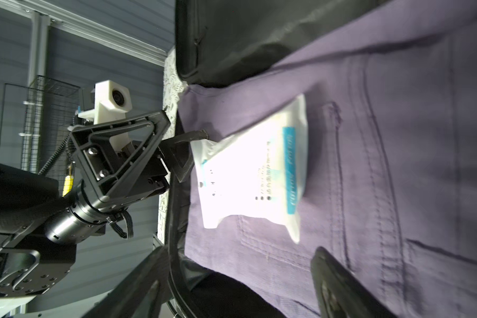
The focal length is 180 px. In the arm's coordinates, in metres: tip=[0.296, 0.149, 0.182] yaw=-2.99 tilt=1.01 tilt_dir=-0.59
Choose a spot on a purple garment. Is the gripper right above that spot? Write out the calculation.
Purple garment: pixel (400, 80)
Going straight down, the gripper lands at: (297, 235)
Error right in the picture ≈ 0.065 m
Error up in the picture ≈ 0.092 m
Picture right, in the arm's axes = (cos(yaw), sin(yaw)) = (cos(-2.99), sin(-2.99)) = (-0.989, -0.151)
Picture up, in the arm's axes = (-sin(yaw), cos(yaw)) = (0.151, -0.989)
Move = error right · picture right + error up · picture up = 0.065 · (-0.989, -0.151) + 0.092 · (0.151, -0.989) = (-0.050, -0.101) m
New position = tip + move = (0.296, 0.149) + (-0.050, -0.101) = (0.246, 0.048) m
Length of the move = √((-0.050)² + (-0.101)²) = 0.113 m
Lined up (within 0.02 m)? 0.113 ≥ 0.02, so no
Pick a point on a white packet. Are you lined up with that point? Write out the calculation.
White packet: pixel (250, 169)
Going straight down, the gripper lands at: (297, 235)
Error right in the picture ≈ -0.041 m
Error up in the picture ≈ 0.048 m
Picture right, in the arm's axes = (cos(yaw), sin(yaw)) = (cos(-2.99), sin(-2.99)) = (-0.989, -0.151)
Picture up, in the arm's axes = (-sin(yaw), cos(yaw)) = (0.151, -0.989)
Move = error right · picture right + error up · picture up = -0.041 · (-0.989, -0.151) + 0.048 · (0.151, -0.989) = (0.048, -0.041) m
New position = tip + move = (0.296, 0.149) + (0.048, -0.041) = (0.344, 0.108) m
Length of the move = √(0.048² + (-0.041)²) = 0.063 m
Lined up (within 0.02 m)? 0.063 ≥ 0.02, so no
